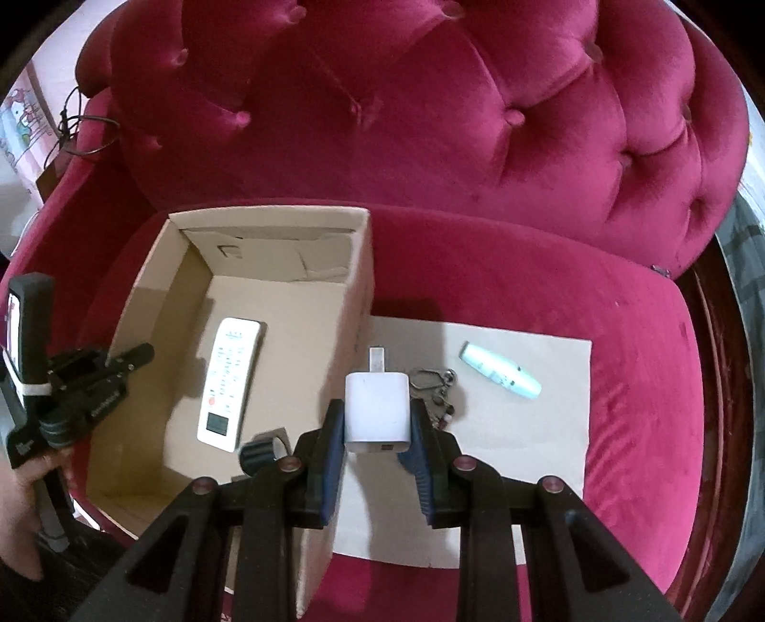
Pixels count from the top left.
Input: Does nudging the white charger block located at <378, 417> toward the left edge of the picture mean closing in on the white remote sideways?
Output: yes
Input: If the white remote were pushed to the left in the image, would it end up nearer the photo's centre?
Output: no
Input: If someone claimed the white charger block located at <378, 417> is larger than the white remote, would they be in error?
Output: yes
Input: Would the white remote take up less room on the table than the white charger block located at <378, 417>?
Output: no
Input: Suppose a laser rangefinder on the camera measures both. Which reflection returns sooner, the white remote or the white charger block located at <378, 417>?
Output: the white charger block
